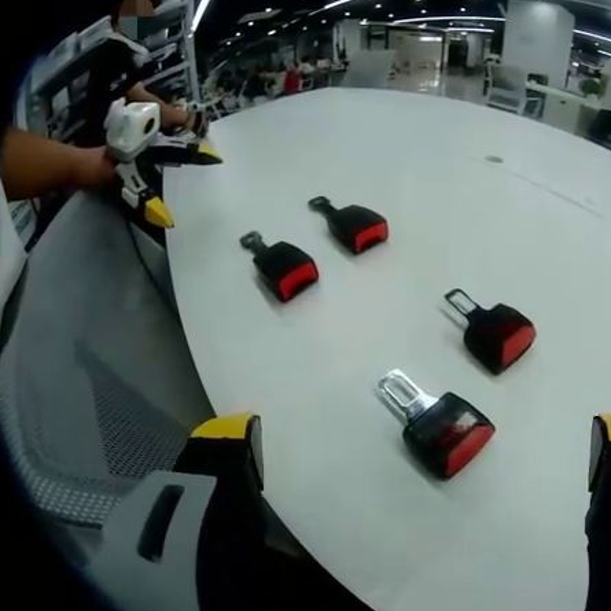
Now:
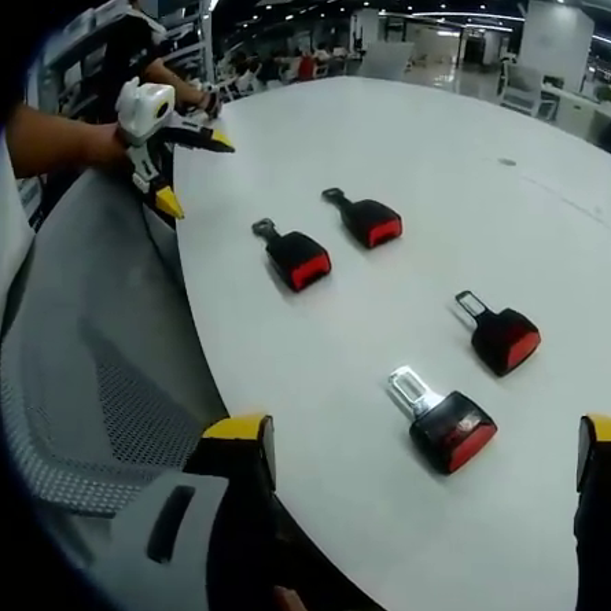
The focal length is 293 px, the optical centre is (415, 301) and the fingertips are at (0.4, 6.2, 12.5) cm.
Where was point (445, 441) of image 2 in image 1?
[440, 444]
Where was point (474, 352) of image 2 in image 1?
[467, 350]
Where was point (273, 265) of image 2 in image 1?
[261, 277]
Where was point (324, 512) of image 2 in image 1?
[318, 520]
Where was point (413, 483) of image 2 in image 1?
[409, 489]
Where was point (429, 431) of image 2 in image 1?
[422, 435]
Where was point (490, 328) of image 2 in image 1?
[483, 325]
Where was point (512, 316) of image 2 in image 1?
[505, 311]
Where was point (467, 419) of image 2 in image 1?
[462, 420]
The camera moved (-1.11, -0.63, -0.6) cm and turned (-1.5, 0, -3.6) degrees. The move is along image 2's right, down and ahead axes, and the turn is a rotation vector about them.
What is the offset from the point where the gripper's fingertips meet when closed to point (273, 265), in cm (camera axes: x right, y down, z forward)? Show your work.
In image 1: (261, 277)
Lens distortion: too large to triangulate
Depth by eye: about 30.5 cm
Right of the camera: about -16.1 cm
Down from the camera: about -4.1 cm
From the fingertips = (right, down, depth) - fingertips = (-16.1, -4.1, 30.5) - (0.4, 6.2, 12.5) = (-16.5, -10.3, 18.0) cm
Would the fingertips close on that exact spot? no
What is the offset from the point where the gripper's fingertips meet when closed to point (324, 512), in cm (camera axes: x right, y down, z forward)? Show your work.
In image 1: (318, 520)
Lens distortion: too large to triangulate
Depth by eye: about 15.9 cm
Right of the camera: about -6.4 cm
Down from the camera: about 14.9 cm
From the fingertips = (right, down, depth) - fingertips = (-6.4, 14.9, 15.9) - (0.4, 6.2, 12.5) = (-6.8, 8.7, 3.4) cm
Would the fingertips close on that exact spot? no
